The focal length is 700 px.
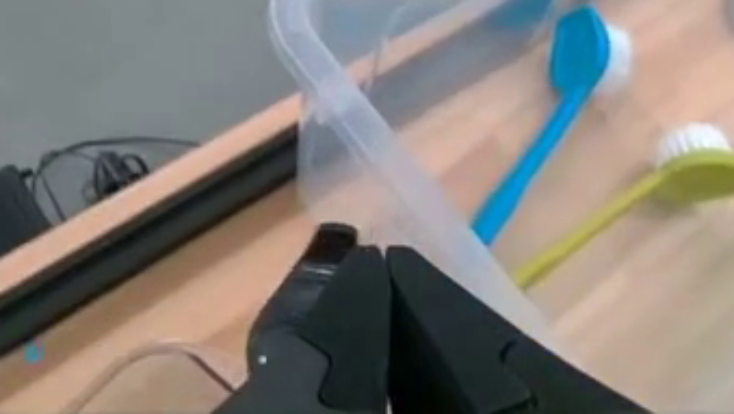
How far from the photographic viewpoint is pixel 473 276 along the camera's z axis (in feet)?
0.617

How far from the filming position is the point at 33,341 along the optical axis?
11.63 inches

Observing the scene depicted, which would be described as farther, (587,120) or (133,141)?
(133,141)

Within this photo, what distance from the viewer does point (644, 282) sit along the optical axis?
36.1 centimetres

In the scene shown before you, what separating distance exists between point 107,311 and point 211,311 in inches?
1.79

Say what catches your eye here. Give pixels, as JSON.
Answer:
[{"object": "clear bin", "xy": [341, 48]}]

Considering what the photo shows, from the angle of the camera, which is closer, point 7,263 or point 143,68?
point 7,263

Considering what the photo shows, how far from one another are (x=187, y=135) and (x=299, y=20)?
1097 millimetres

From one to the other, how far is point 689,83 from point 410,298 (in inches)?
15.06

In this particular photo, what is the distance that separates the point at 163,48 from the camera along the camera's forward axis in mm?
1306

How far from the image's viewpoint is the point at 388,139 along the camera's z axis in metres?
0.196

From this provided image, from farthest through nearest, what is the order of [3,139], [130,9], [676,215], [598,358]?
[130,9]
[3,139]
[676,215]
[598,358]

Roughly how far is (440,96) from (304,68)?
0.187 metres

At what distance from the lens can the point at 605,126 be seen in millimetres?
392

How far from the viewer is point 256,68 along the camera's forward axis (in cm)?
132.8

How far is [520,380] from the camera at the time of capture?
0.067 m

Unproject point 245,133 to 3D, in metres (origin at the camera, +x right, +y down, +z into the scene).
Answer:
(-0.057, -0.035, 0.323)

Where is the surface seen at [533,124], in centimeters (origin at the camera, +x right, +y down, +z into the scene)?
(8.9, -4.5, 38.1)
